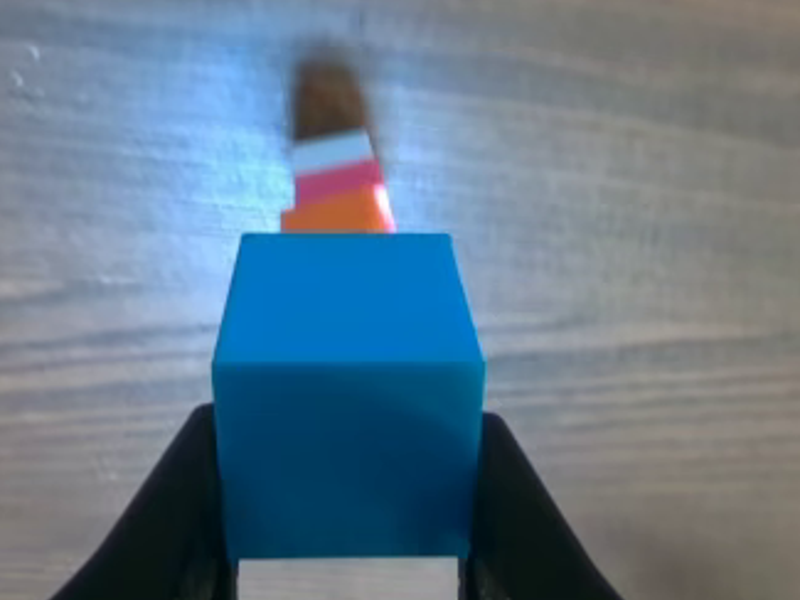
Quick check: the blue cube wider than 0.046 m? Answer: no
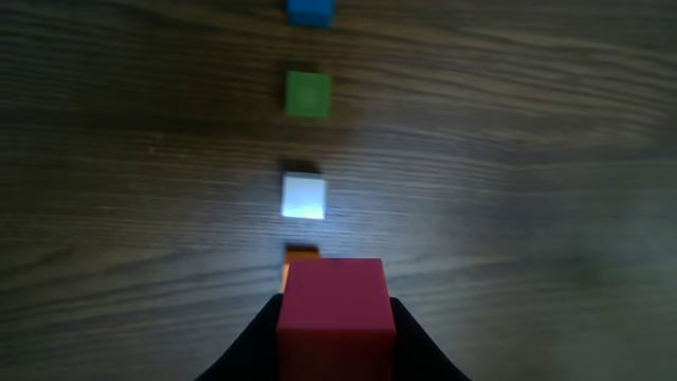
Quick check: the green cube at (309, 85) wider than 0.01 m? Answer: yes
